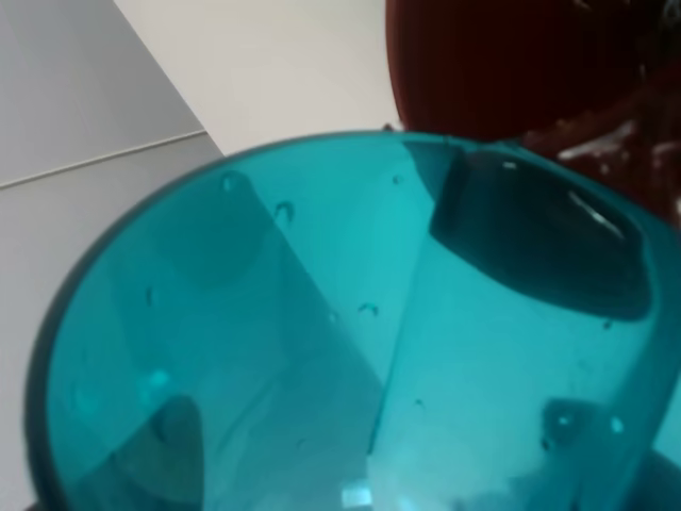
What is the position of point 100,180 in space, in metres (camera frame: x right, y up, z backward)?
(-0.194, 0.058, -0.528)

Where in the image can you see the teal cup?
[351, 341]

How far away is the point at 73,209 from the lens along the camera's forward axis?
51.2cm

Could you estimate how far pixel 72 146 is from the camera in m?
0.54

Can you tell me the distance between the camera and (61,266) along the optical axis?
0.48 m

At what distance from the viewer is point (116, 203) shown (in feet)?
1.71

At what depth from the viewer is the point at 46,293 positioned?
471 mm

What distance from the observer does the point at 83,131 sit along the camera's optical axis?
1.789 feet

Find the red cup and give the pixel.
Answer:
[511, 65]

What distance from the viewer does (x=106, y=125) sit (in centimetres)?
55.3

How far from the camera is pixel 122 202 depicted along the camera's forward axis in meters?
0.52
